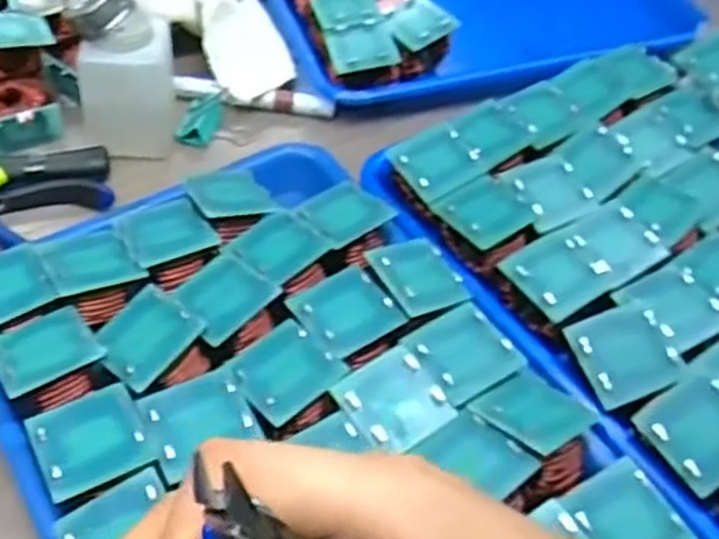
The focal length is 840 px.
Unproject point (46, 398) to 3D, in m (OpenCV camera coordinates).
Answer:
(-0.151, 0.062, 0.396)

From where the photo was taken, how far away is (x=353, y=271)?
0.448m

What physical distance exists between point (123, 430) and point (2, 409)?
0.067m

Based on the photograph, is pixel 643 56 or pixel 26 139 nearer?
pixel 26 139

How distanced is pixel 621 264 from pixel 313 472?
0.358 meters

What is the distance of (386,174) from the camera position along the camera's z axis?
0.529m

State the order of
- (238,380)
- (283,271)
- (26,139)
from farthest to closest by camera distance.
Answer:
(26,139), (283,271), (238,380)

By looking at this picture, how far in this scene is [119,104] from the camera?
52.4cm

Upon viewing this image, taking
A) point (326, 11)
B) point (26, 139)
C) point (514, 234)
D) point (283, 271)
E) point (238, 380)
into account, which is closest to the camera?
point (238, 380)

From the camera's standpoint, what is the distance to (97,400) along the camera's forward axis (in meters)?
0.381

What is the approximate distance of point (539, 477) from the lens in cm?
39.7

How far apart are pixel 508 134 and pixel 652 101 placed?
0.127 metres

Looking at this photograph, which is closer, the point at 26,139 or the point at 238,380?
the point at 238,380

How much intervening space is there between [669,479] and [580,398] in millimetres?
53

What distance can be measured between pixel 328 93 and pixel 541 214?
182 mm

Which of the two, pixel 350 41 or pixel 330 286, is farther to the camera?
pixel 350 41

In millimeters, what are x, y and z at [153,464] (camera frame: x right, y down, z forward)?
(-91, 86, 365)

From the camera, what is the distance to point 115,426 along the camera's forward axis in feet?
1.228

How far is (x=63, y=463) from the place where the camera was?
36.0 centimetres

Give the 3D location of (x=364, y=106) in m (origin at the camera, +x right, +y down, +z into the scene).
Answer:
(0.003, -0.117, 0.596)

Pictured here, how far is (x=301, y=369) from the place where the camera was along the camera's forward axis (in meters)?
0.404

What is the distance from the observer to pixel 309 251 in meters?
0.452

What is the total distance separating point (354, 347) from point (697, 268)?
0.203 meters
